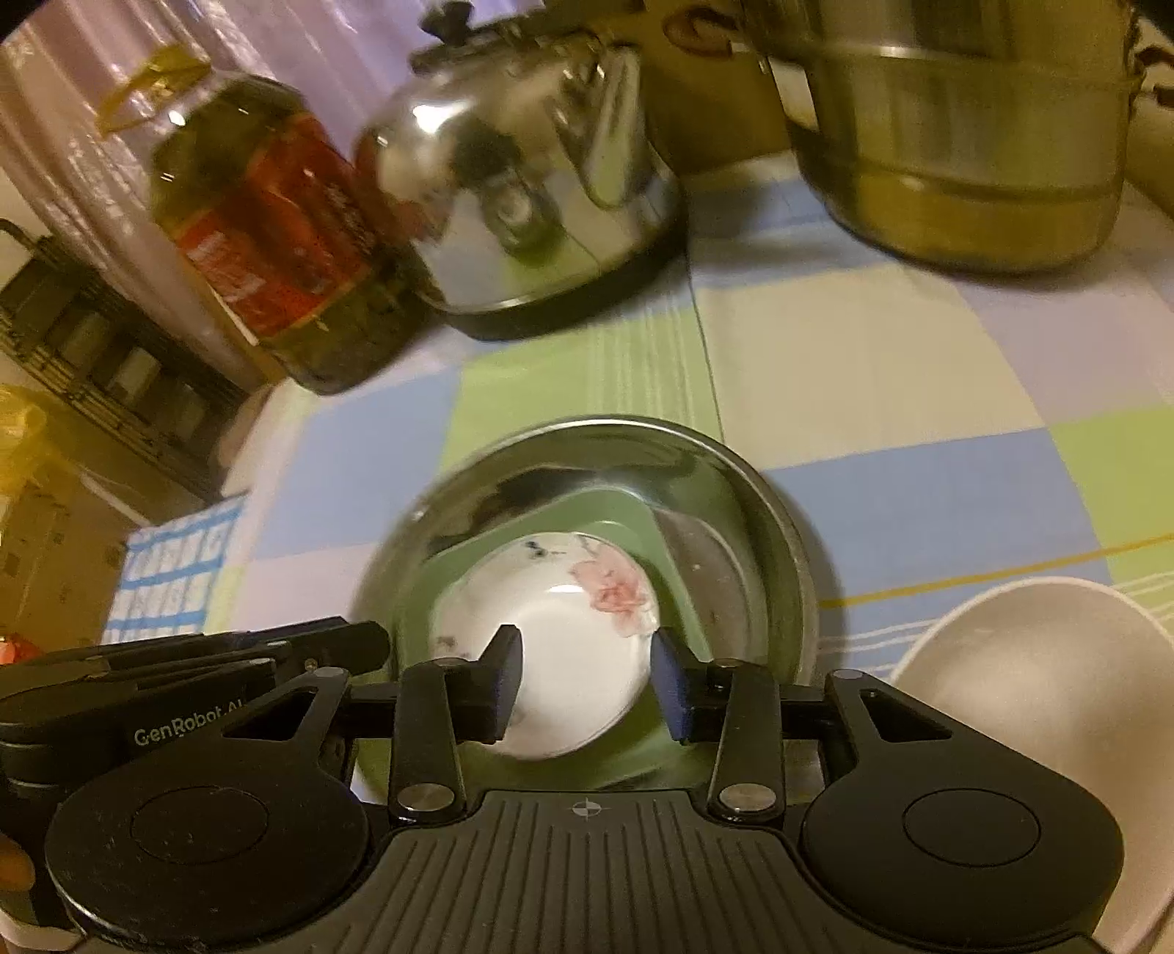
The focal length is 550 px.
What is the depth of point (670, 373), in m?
0.30
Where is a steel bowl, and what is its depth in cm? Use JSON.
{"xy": [731, 538], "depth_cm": 21.7}
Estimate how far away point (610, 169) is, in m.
0.28
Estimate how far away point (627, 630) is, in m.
0.22
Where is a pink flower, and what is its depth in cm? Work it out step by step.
Location: (609, 577)
Edges: (592, 608), (640, 577)
Span in pixels = √((640 - 592)² + (608 - 577)²) = 57 px
Actual span ≈ 2.5 cm
Depth = focal length · actual span / span in pixels = 550 · 2.5 / 57 = 24.1 cm
